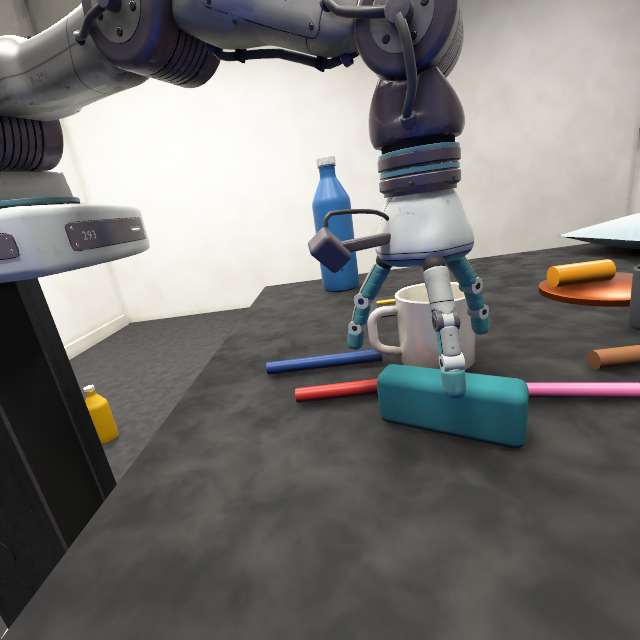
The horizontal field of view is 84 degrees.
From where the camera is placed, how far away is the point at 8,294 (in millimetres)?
554

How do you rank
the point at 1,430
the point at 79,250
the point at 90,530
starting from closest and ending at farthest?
the point at 90,530 < the point at 79,250 < the point at 1,430

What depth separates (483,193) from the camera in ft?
11.194

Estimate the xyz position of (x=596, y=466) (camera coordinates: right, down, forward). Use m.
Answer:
(0.196, 0.104, 0.252)

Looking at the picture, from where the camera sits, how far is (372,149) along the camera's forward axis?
3310mm

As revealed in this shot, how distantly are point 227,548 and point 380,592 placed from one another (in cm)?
10.0

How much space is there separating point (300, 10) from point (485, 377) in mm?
303

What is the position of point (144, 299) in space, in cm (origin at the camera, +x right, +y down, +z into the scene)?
(-187.1, -21.9, 379.5)

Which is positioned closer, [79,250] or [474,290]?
[474,290]

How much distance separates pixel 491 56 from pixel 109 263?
407.3cm

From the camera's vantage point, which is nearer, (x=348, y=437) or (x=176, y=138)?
(x=348, y=437)

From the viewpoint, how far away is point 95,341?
3.279 m

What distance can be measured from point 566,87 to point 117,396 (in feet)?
14.211

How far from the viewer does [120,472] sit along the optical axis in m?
1.462

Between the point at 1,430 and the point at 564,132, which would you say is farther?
the point at 564,132

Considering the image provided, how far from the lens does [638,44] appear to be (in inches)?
119.13

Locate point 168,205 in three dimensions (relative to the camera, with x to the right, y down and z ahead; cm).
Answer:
(-148.7, -112.4, 349.5)

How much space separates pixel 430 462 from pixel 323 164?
2.227ft

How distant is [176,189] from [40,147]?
3332 mm

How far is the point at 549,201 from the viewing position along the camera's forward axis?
3.424 metres

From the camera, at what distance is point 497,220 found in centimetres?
348.6

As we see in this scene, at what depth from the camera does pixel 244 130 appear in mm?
3279

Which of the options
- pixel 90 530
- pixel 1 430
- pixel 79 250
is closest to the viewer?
pixel 90 530
